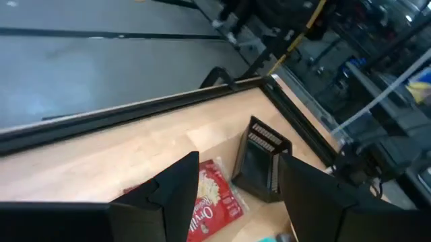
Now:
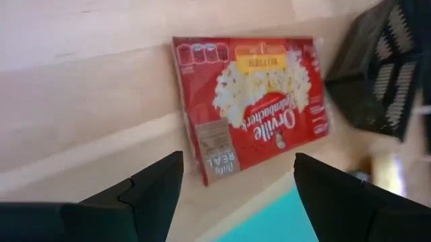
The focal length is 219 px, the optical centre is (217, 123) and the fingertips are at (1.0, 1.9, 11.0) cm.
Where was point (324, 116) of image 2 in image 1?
[236, 202]
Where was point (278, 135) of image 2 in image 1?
[202, 225]
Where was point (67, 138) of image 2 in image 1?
out of view
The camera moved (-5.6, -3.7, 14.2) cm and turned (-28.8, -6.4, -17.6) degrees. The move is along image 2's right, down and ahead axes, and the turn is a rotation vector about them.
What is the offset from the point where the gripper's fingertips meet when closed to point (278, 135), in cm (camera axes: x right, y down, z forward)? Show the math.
In image 1: (202, 225)
Lens distortion: small
Without the rotation = (202, 225) rotated by (28.8, 6.4, 17.6) degrees = (216, 105)
Parallax in x = 216 - 278 = -62 px
Pixels from centre = 216 - 217 = -1 px
Depth = (focal length · move right - pixels from centre · move ahead) / parallax = (219 · (-5.6) - (-1) · 14.2) / (-62) = (-1226.4 - (-14.2)) / (-62) = -1212.2 / (-62) = 19.6 cm
Right of the camera = (x - centre x) · depth / focal length = (278 - 217) · 19.6 / 219 = 5.5 cm
Down from the camera = (y - centre y) · depth / focal length = (135 - 123) · 19.6 / 219 = 1.1 cm
From the fingertips = (right, down, depth) - fingertips = (5.5, 1.1, 19.6) - (1.0, 1.9, 11.0) = (4.5, -0.8, 8.6) cm
Would the fingertips close on that exact spot? no
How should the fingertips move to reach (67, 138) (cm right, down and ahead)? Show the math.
In image 1: out of view, so can't triangulate
Estimated depth ≈ 12.0 cm
Right of the camera ≈ -8.4 cm
Down from the camera ≈ 0.8 cm
From the fingertips = (right, down, depth) - fingertips = (-8.4, 0.8, 12.0) - (1.0, 1.9, 11.0) = (-9.4, -1.1, 1.0) cm
Would the fingertips close on that exact spot? no
